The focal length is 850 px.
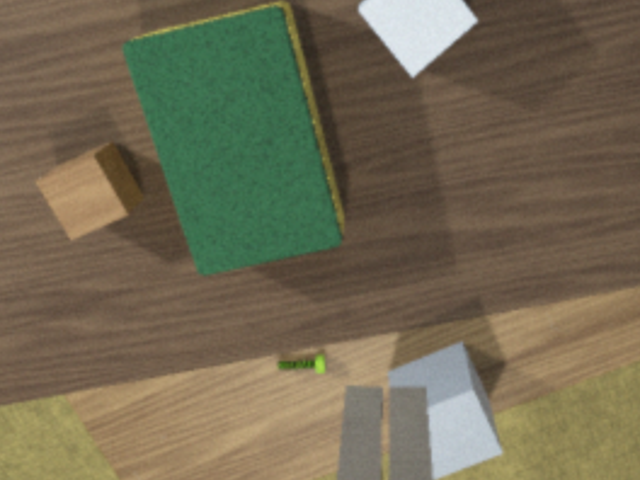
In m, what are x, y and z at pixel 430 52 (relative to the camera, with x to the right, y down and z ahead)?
(0.047, -0.078, 0.365)

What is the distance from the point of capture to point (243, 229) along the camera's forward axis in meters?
0.394

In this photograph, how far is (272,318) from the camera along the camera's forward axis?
0.447 metres

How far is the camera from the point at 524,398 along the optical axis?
1.487ft

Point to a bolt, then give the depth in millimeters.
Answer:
[304,364], 448 millimeters

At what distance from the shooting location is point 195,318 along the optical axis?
0.449 meters

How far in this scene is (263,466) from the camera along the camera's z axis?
476 millimetres

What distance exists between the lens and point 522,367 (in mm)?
447

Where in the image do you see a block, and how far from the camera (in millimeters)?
(452, 408), 397 millimeters

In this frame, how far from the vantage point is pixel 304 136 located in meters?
0.379

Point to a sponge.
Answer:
(238, 136)

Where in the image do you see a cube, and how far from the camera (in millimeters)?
(418, 13), 361 millimeters

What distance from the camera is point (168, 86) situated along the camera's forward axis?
376 mm
